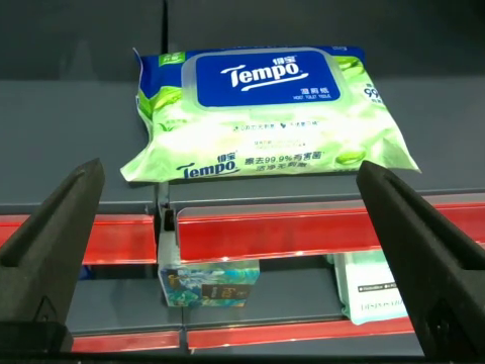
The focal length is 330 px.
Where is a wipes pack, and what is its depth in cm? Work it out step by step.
Location: (256, 111)
Opposite edges: (142, 118), (384, 105)
Size in pixels = √((384 − 142)² + (118 − 105)²) = 242 px
Actual size ≈ 16.7 cm
Distance = focal length × actual size ÷ size in pixels = 330 × 16.7 ÷ 242 = 22.8 cm
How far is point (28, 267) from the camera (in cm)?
7.5
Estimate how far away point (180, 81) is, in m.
0.239
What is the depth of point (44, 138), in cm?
26.5
